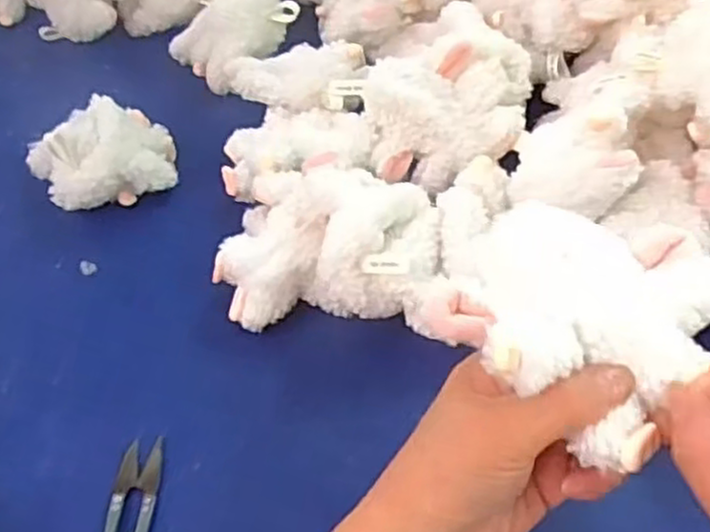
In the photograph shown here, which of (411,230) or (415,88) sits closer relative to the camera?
(411,230)

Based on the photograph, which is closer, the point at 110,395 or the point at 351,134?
the point at 110,395

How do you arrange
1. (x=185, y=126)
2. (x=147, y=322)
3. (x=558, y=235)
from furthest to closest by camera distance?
(x=185, y=126)
(x=147, y=322)
(x=558, y=235)

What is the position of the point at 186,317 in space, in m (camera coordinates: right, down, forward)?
(-0.112, 0.035, 0.496)

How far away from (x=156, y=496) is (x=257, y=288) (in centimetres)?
13.8

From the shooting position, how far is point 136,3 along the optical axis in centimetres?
70.8

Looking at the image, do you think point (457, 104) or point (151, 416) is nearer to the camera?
point (151, 416)

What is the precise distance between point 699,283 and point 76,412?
0.352 m

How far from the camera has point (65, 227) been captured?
0.554 m

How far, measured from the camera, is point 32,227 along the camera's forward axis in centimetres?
55.6

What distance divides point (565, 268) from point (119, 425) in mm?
277

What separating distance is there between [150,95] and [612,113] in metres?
0.392

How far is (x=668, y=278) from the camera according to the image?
1.059ft

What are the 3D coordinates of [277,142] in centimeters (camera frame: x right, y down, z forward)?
(-5.7, -9.1, 54.7)

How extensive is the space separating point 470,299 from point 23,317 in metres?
0.329

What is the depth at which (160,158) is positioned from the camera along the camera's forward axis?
567 mm

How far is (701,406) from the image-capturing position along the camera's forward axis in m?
0.285

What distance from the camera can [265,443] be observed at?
442mm

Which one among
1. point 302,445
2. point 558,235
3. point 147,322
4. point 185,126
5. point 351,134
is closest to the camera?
point 558,235

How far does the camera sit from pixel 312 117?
569 mm

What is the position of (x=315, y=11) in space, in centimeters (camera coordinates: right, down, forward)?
(-3.7, -24.0, 70.4)

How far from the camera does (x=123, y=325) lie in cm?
49.3

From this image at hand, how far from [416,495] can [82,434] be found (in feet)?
0.746
